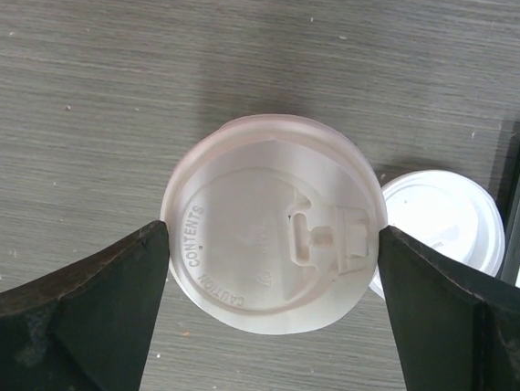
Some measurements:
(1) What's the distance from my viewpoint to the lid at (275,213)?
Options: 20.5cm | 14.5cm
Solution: 14.5cm
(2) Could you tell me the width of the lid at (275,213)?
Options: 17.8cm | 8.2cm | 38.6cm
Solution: 8.2cm
